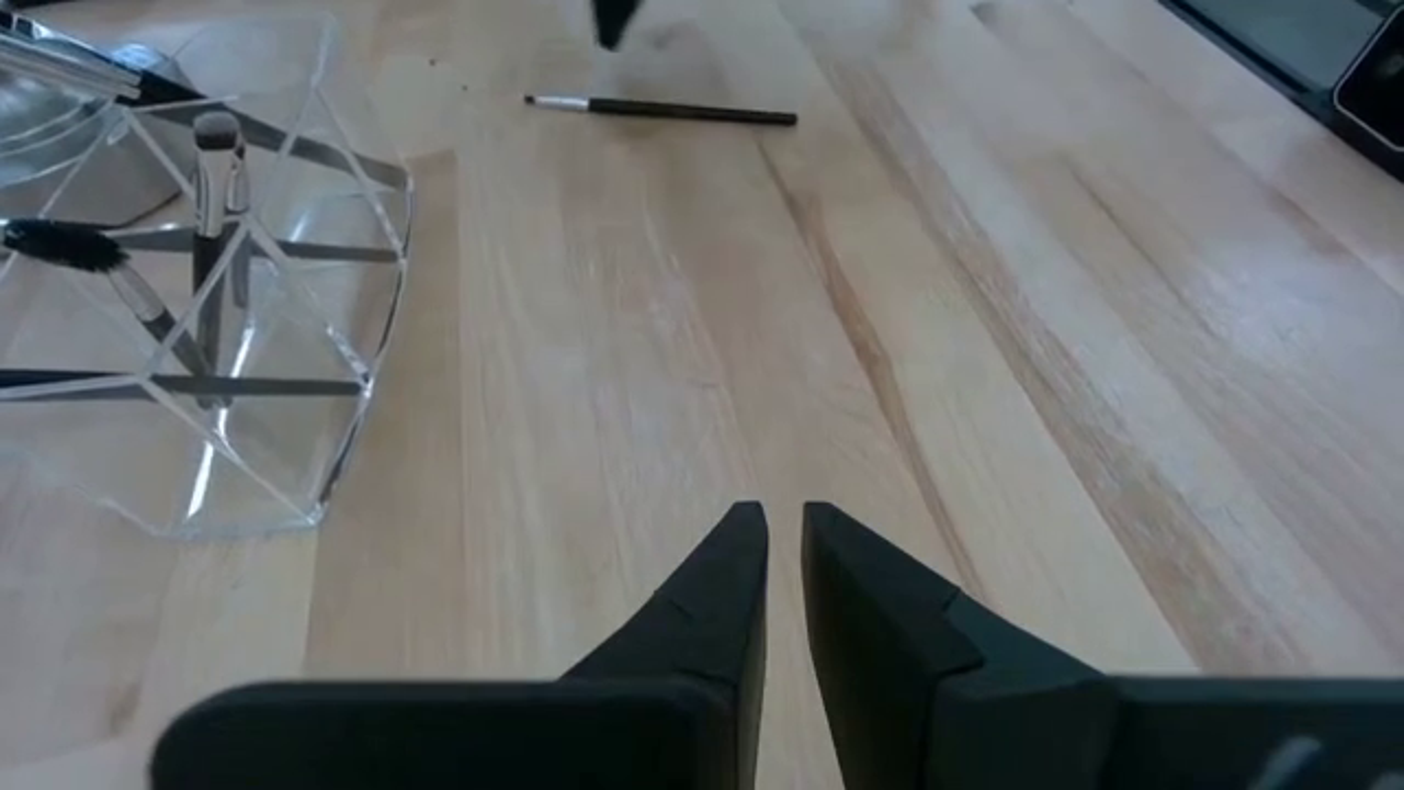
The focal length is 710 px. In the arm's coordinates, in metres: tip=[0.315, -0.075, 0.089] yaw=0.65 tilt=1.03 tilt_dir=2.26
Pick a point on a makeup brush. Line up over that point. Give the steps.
Makeup brush: pixel (55, 242)
Spot straight below the gripper: (775, 709)
Gap right in the image ≈ -0.126 m
Gap up in the image ≈ 0.049 m
Image right, in the arm's axes = (cos(yaw), sin(yaw)) = (cos(0.65), sin(0.65)) = (0.796, 0.605)
Image up, in the arm's axes = (-sin(yaw), cos(yaw)) = (-0.605, 0.796)
Move = gap right × image right + gap up × image up = -0.126 × (0.796, 0.605) + 0.049 × (-0.605, 0.796) = (-0.130, -0.037) m
Target = tip + move = (0.315, -0.075) + (-0.130, -0.037) = (0.185, -0.112) m
Distance to move = √((-0.130)² + (-0.037)²) = 0.135 m
Already lined up (within 0.02 m)? 0.135 ≥ 0.02, so no
